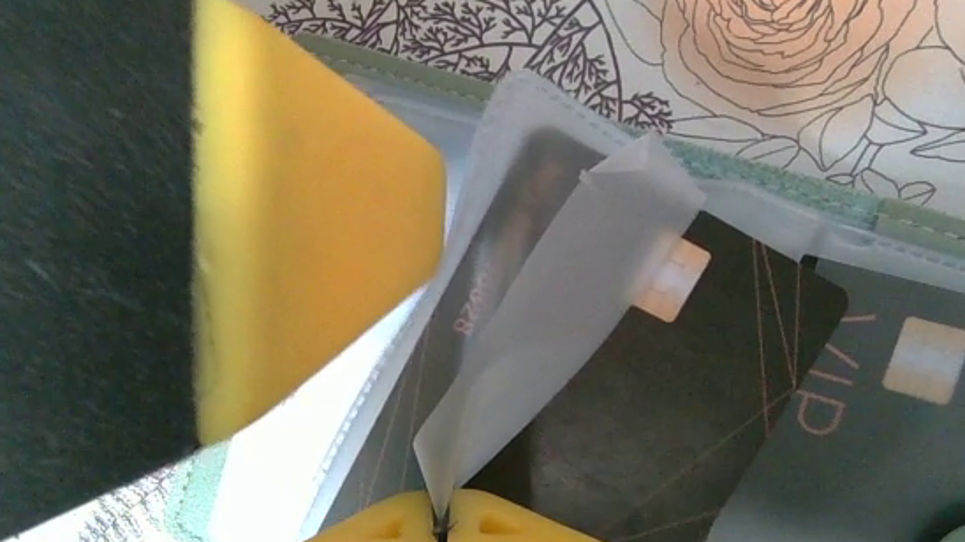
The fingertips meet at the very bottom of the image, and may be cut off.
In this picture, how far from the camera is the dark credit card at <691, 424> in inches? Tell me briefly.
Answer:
Depth: 4.3 inches.
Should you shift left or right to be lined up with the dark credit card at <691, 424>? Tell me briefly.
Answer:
My answer: right.
